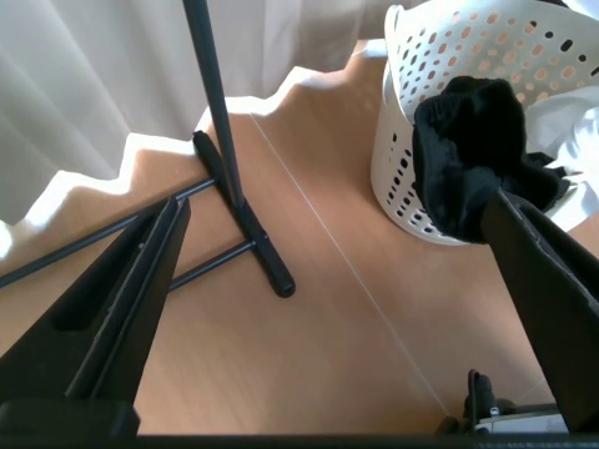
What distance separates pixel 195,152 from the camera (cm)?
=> The photo places pixel 195,152 at a depth of 90.6 centimeters.
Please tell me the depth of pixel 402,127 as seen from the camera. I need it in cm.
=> The camera sees pixel 402,127 at a depth of 57.0 centimeters.
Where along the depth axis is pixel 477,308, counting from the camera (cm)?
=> Along the camera's viewing axis, pixel 477,308 is 80.1 centimeters out.
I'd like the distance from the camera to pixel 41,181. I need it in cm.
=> The camera is separated from pixel 41,181 by 79.3 centimeters.
